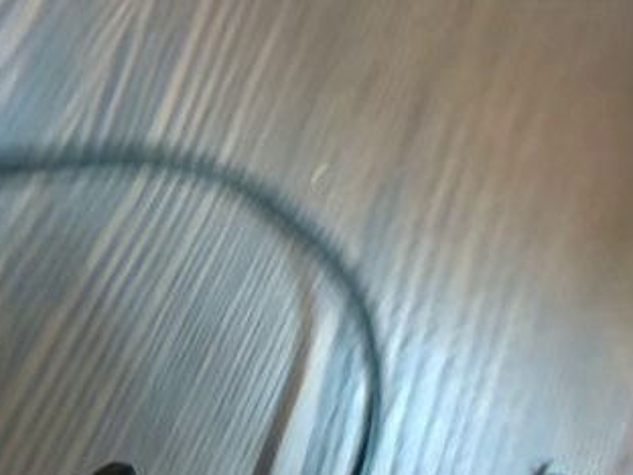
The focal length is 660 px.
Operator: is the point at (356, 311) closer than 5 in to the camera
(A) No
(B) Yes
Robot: A
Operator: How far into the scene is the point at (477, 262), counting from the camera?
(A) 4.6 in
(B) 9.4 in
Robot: B
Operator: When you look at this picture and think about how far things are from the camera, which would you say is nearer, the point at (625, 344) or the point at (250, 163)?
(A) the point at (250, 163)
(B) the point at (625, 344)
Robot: A
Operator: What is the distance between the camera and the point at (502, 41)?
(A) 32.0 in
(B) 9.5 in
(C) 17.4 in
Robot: B
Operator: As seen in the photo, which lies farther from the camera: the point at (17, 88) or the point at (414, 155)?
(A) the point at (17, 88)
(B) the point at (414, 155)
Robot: B
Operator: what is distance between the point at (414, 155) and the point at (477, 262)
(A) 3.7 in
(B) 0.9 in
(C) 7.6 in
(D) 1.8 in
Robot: D
